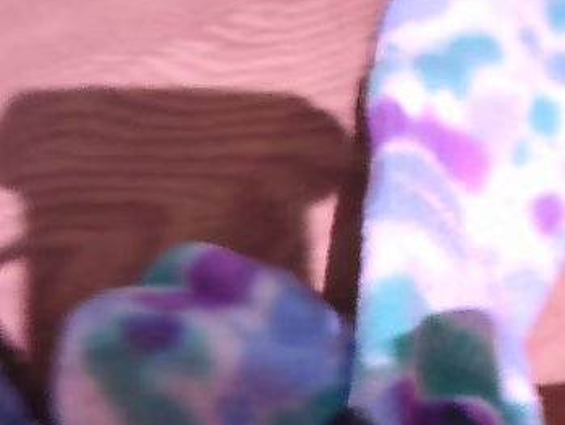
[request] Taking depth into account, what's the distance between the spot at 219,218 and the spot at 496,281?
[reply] 7.5 centimetres
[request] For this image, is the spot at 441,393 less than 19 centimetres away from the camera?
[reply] Yes
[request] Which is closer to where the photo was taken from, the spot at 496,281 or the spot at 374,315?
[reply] The spot at 374,315
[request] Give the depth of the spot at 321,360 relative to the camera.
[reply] 15.3 centimetres
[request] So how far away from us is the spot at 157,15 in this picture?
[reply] 21.0 centimetres
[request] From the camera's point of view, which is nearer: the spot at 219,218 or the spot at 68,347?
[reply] The spot at 68,347
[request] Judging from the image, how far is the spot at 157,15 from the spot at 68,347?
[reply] 9.5 centimetres
